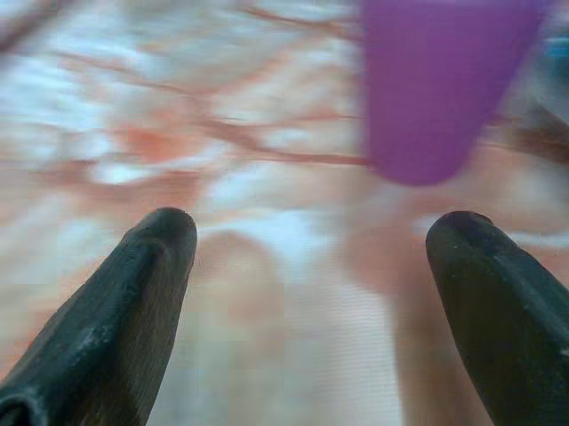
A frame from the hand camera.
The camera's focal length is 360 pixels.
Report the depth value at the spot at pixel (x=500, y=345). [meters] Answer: 0.07 m.
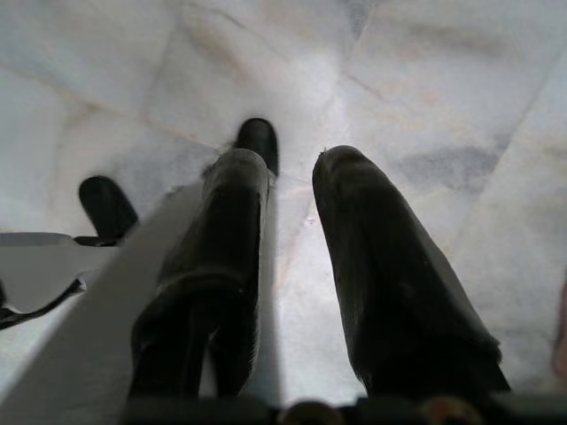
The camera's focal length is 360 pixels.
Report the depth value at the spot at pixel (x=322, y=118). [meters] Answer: 0.60 m.
